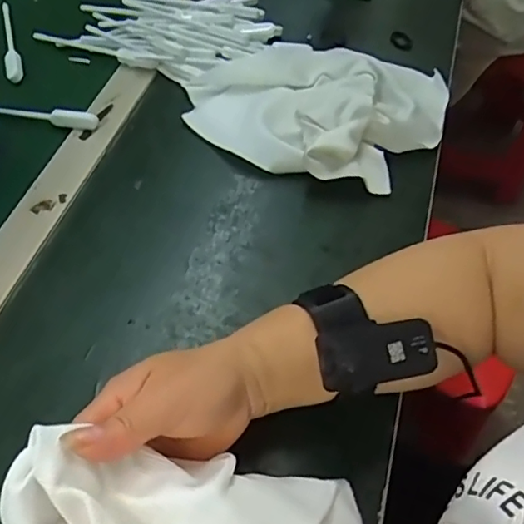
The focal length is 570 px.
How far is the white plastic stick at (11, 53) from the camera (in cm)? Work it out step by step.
Edge pixels: (5, 2), (16, 84)
Actual size ≈ 8.8 cm
Size in the image = sqrt((16 - 5)^2 + (84 - 2)^2) = 83 px
Distance = focal length * actual size / size in the image = 570 * 8.8 / 83 = 60.4 cm
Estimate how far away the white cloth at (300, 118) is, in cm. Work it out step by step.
Edge pixels: (184, 87), (440, 140)
Actual size ≈ 25.7 cm
Size in the image = sqrt((440 - 184)^2 + (140 - 87)^2) = 261 px
Distance = focal length * actual size / size in the image = 570 * 25.7 / 261 = 56.1 cm
